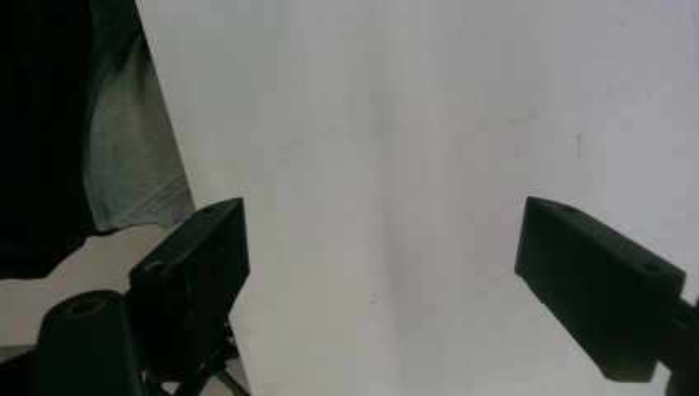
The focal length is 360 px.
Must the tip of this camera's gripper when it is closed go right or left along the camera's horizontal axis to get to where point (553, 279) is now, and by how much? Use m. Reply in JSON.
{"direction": "right", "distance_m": 0.041}

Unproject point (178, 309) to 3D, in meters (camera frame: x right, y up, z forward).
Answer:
(-0.032, -0.021, 0.068)

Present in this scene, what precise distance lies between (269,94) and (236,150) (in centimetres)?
3.9

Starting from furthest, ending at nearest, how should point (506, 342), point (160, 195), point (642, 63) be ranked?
point (160, 195) → point (506, 342) → point (642, 63)

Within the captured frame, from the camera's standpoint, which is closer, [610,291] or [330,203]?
[610,291]

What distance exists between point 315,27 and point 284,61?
26mm

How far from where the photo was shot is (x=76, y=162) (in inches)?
11.41

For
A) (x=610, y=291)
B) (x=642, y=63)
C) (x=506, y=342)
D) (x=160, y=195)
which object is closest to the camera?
(x=610, y=291)

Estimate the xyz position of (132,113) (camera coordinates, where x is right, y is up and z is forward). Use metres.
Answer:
(-0.177, 0.069, 0.291)

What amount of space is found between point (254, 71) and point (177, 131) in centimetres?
6.0

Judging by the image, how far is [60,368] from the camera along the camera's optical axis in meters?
0.050

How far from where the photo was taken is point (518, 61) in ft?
0.656

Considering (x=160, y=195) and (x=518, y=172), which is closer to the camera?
(x=518, y=172)

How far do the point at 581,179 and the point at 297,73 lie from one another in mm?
179

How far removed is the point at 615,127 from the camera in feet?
0.671

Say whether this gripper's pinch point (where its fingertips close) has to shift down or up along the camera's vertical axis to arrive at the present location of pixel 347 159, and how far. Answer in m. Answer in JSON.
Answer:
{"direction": "up", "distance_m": 0.030}

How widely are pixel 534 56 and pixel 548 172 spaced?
0.067m

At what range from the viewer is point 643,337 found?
2.58 inches

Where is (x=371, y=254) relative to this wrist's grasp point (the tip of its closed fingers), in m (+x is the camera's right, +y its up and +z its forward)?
(0.006, -0.030, 0.116)

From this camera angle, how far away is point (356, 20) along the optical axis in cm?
20.0

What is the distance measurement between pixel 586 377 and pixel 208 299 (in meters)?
0.268

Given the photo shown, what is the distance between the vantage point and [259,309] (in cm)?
24.0

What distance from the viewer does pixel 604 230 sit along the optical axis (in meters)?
0.078

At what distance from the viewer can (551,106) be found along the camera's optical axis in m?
0.204

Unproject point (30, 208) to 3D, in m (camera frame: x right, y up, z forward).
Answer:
(-0.253, -0.009, 0.282)

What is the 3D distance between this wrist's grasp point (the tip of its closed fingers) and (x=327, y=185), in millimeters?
111

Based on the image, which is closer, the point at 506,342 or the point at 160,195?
the point at 506,342
